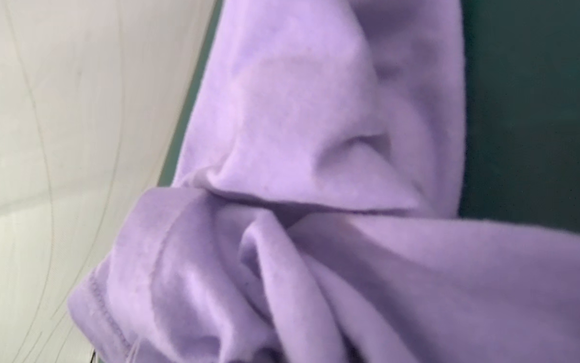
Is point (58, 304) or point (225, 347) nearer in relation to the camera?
point (225, 347)

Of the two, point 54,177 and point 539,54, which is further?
point 54,177

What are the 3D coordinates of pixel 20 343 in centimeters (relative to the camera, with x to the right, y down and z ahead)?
(-40.7, 22.8, 41.6)

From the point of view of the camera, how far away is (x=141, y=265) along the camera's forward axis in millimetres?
93

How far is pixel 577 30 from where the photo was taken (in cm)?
9.0

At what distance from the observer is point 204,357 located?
3.37 inches

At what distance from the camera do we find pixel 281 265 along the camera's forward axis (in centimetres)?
8.5

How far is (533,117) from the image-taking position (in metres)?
0.094

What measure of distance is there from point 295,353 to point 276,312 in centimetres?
1.0

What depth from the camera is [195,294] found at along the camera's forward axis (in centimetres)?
8.8

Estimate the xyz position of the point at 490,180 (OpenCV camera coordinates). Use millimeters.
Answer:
(54, 0, 100)

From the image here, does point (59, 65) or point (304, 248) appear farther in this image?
point (59, 65)

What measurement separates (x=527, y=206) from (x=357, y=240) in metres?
0.042

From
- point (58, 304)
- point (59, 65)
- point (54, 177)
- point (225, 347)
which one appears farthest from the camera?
point (58, 304)

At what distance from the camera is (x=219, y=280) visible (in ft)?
0.292

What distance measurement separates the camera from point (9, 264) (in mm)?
357

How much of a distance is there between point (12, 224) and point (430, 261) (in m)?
0.444

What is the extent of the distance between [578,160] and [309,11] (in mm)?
71

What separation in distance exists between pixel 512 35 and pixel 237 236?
0.298ft

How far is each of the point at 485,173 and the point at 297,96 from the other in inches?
2.23

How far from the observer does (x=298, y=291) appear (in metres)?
0.081

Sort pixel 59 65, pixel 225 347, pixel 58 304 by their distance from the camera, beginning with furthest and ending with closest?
pixel 58 304, pixel 59 65, pixel 225 347

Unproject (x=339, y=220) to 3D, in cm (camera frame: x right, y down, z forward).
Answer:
(1.3, 1.1, 9.5)
